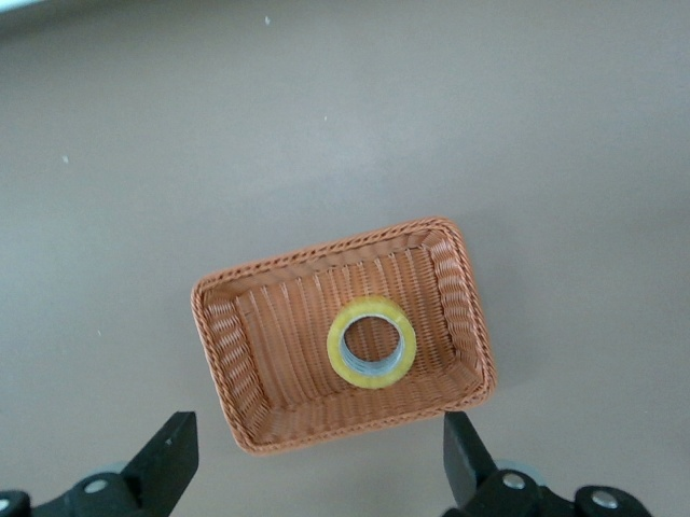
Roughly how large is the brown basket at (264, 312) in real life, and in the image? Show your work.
True span ≈ 33.8 cm
Endpoints: (211, 371), (478, 304)
Span in the image = √((478 − 211)² + (371 − 304)²) = 275 px
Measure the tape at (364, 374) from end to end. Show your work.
True span ≈ 11.7 cm
Endpoints: (371, 296), (371, 388)
Span in the image = 388 − 296 = 92 px
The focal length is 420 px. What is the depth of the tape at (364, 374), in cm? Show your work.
Distance = focal length × true span ÷ span in the image = 420 × 11.7 ÷ 92 = 53.4 cm
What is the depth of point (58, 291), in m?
0.58
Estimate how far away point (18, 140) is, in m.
0.57
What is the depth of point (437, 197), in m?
0.56
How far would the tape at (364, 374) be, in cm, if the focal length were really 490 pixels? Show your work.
Distance = focal length × true span ÷ span in the image = 490 × 11.7 ÷ 92 = 62.3 cm
